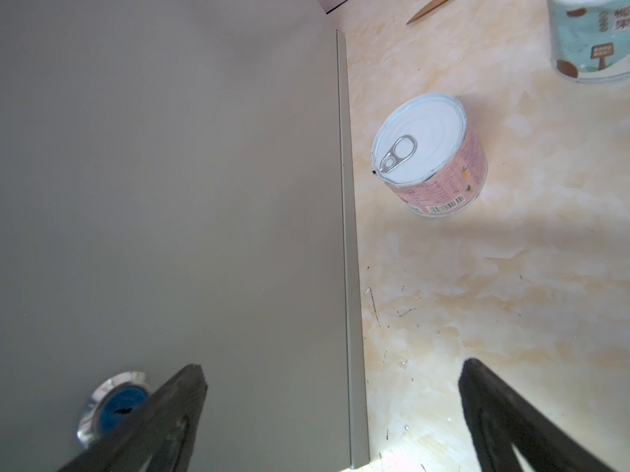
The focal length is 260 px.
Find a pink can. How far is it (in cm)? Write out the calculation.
Position in the image: (429, 159)
Edge pixels: (403, 105), (453, 213)
Apparent size = √((453 - 403)² + (213 - 105)²) = 119 px
Physical size ≈ 9.4 cm
Distance = focal length · physical size / apparent size = 260 · 9.4 / 119 = 20.5 cm
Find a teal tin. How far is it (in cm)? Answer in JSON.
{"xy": [610, 38], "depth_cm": 16.7}
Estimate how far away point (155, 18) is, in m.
0.17
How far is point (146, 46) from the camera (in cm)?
15.7
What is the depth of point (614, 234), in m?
0.16
